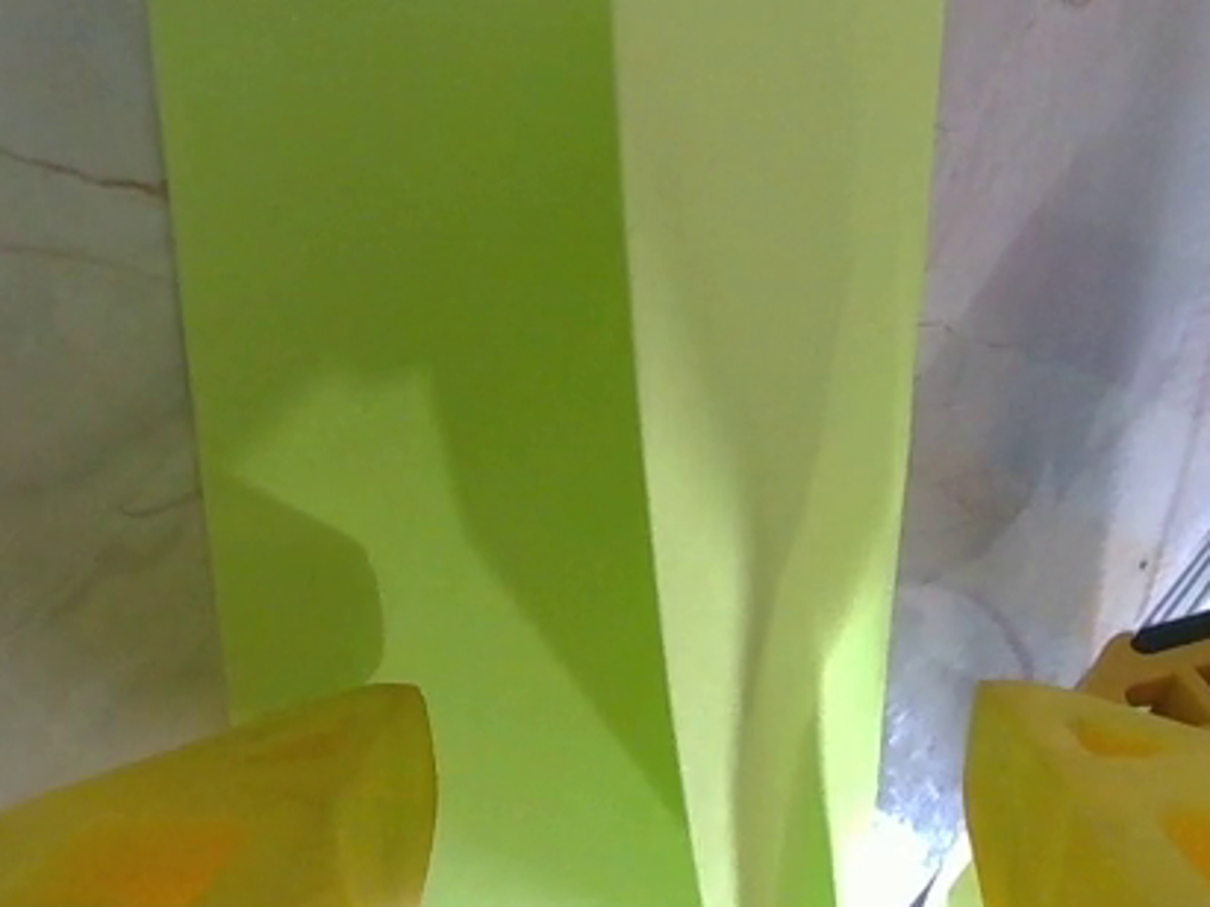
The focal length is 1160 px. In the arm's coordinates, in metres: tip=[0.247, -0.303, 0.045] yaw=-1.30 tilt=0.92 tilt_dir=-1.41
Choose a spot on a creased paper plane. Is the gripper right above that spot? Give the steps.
Creased paper plane: at (560, 396)
Where the gripper would land: (513, 630)
Error right in the picture ≈ 0.006 m
Error up in the picture ≈ 0.023 m
Picture right, in the arm's axes = (cos(yaw), sin(yaw)) = (cos(-1.30), sin(-1.30)) = (0.267, -0.964)
Picture up, in the arm's axes = (-sin(yaw), cos(yaw)) = (0.964, 0.267)
Move = error right · picture right + error up · picture up = 0.006 · (0.267, -0.964) + 0.023 · (0.964, 0.267) = (0.024, 0.000) m
Goal = tip + move = (0.247, -0.303) + (0.024, 0.000) = (0.271, -0.303) m
Length of the move = √(0.024² + 0.000²) = 0.024 m
Lined up (within 0.02 m)? 0.024 ≥ 0.02, so no
